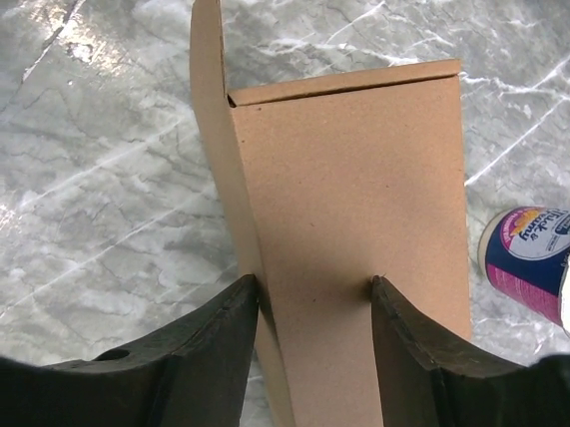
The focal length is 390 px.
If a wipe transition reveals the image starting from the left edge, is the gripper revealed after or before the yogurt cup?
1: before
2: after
1
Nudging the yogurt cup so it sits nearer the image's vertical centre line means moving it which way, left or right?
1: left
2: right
1
